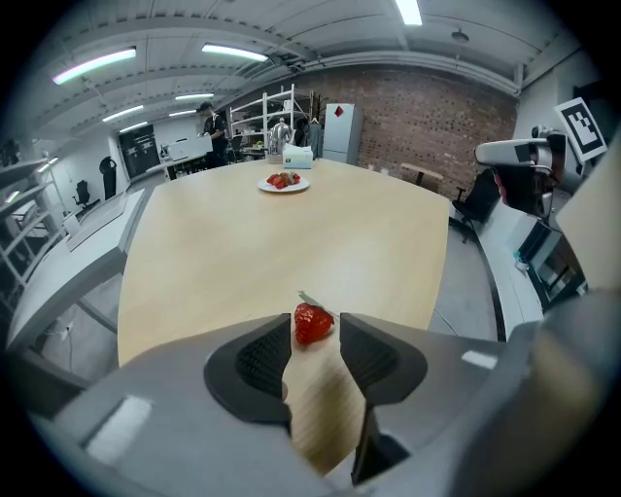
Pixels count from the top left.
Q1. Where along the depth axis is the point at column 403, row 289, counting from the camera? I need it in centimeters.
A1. 16.1 centimeters

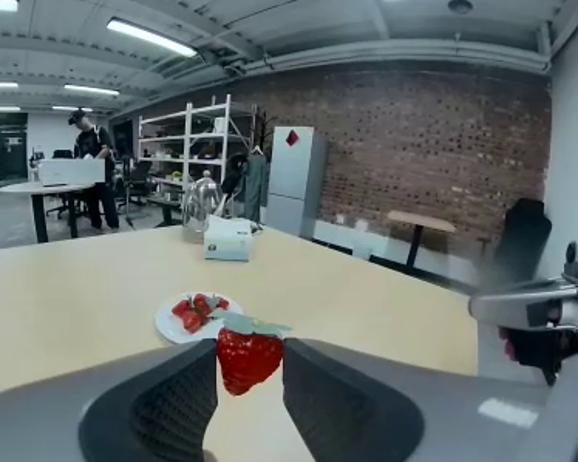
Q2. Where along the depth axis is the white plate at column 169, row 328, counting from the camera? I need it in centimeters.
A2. 31.9 centimeters

